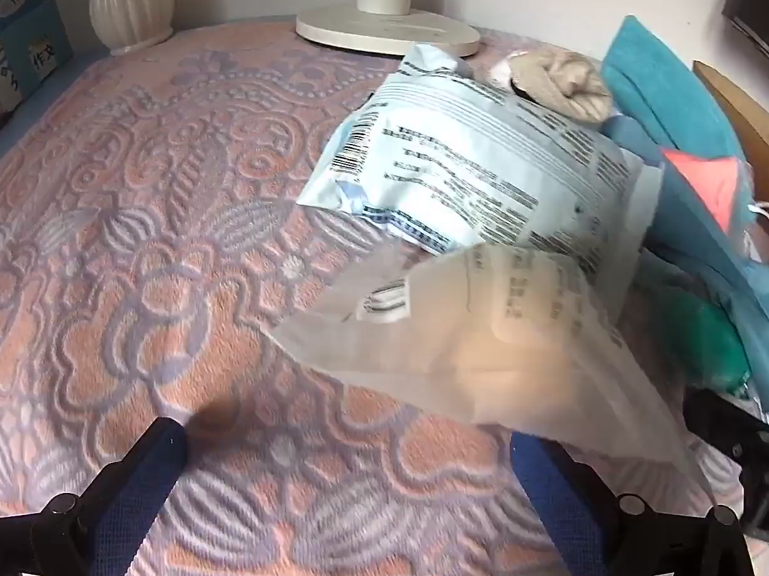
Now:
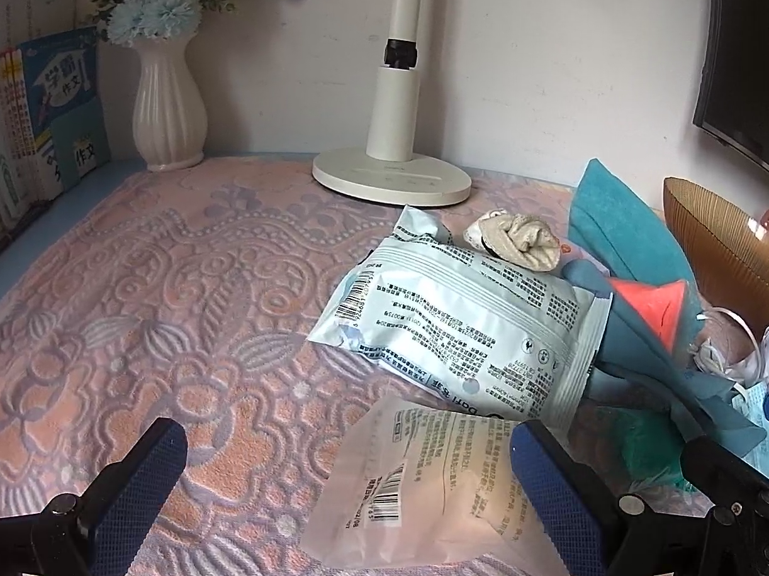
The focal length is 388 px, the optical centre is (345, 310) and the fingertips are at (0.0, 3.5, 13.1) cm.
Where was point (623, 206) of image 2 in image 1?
[666, 69]
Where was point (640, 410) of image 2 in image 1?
[698, 297]
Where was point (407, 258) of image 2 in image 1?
[421, 94]
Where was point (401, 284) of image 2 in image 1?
[414, 126]
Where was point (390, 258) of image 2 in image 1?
[398, 95]
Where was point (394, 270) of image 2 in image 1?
[405, 108]
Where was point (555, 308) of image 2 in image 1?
[605, 169]
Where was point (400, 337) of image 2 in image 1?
[415, 195]
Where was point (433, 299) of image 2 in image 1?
[457, 144]
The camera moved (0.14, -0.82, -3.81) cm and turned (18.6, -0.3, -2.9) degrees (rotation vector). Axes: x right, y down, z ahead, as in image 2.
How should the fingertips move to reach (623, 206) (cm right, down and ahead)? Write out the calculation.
Same point in image 1: (666, 69)
Lens distortion: too large to triangulate
Estimated depth ~ 18.4 cm
Right of the camera ~ 16.8 cm
Down from the camera ~ -6.3 cm
From the fingertips = (right, down, depth) - fingertips = (16.8, -6.3, 18.4) - (0.0, 3.5, 13.1) = (16.8, -9.8, 5.3) cm
Between the fingers? no
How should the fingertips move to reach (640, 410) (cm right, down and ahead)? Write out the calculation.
Same point in image 1: (698, 297)
Lens distortion: too large to triangulate
Estimated depth ~ 14.3 cm
Right of the camera ~ 14.3 cm
Down from the camera ~ 4.9 cm
From the fingertips = (right, down, depth) - fingertips = (14.3, 4.9, 14.3) - (0.0, 3.5, 13.1) = (14.3, 1.4, 1.2) cm
Between the fingers? no
